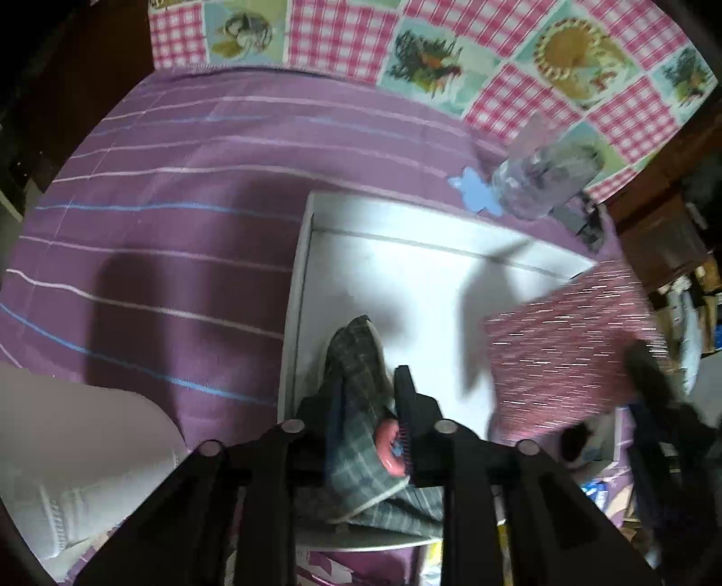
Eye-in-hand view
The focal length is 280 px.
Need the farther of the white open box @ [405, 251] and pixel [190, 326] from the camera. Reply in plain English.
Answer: Looking at the white open box @ [405, 251] and pixel [190, 326], the one further back is the white open box @ [405, 251].
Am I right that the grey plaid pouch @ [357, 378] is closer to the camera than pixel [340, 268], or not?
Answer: yes
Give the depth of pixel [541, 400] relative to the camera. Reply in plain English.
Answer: From the lens, pixel [541, 400] is about 110 mm away.
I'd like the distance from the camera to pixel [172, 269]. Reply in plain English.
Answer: The estimated depth of pixel [172, 269] from the camera is 156 mm.
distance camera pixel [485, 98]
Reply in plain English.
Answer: The z-distance from the camera to pixel [485, 98] is 250 mm.
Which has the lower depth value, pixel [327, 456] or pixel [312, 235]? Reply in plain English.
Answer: Comparing pixel [327, 456] with pixel [312, 235], the nearer to the camera is pixel [327, 456].
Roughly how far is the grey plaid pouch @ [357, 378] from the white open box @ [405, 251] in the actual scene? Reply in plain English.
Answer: The distance separating the grey plaid pouch @ [357, 378] and the white open box @ [405, 251] is roughly 111 mm.
